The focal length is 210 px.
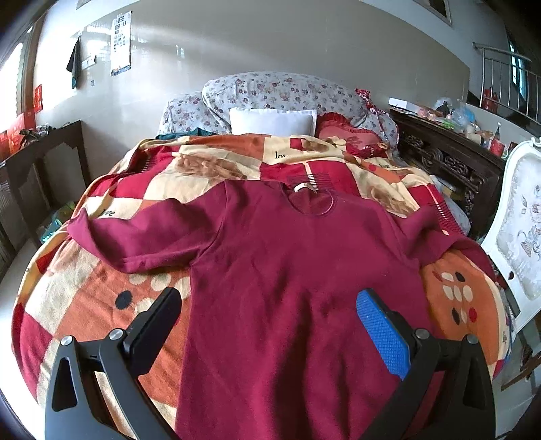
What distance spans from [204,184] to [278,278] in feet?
0.815

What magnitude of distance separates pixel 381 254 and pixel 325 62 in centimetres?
136.3

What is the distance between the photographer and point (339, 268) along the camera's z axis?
0.284 meters

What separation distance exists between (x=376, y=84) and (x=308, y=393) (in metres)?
1.703

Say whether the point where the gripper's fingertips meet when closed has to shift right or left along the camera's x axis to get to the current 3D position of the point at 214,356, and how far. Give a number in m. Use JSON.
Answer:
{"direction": "left", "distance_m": 0.059}

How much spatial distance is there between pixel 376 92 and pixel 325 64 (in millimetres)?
434

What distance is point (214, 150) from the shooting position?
0.551 meters

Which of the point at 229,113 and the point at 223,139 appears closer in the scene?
the point at 223,139

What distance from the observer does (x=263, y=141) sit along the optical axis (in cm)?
62.8

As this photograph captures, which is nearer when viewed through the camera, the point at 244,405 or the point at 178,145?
the point at 244,405

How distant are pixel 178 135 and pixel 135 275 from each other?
2.364 ft

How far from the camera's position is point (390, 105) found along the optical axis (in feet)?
3.818

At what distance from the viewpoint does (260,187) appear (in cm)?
38.8

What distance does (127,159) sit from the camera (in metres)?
0.520

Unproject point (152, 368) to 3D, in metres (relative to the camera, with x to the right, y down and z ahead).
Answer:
(-0.134, 0.161, 0.170)

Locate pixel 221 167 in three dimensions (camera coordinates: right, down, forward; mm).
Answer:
(-118, -147, 486)

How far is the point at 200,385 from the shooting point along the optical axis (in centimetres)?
15.9

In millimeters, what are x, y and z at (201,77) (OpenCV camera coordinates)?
(-432, -958, 1023)

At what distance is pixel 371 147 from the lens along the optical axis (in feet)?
2.750

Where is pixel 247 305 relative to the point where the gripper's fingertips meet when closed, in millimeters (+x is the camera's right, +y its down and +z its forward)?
(-27, 61, 113)

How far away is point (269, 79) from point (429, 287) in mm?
1082

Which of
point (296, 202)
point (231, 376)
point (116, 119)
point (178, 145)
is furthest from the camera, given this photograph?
point (116, 119)

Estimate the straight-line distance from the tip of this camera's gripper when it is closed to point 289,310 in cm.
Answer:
12.7

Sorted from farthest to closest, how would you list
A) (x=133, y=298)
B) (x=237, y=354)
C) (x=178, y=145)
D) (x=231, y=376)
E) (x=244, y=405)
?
(x=178, y=145)
(x=133, y=298)
(x=237, y=354)
(x=231, y=376)
(x=244, y=405)

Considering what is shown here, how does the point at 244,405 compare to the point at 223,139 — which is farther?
the point at 223,139

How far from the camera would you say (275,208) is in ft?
1.194

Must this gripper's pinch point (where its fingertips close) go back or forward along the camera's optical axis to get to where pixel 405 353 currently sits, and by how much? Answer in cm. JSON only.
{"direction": "back", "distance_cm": 7.6}
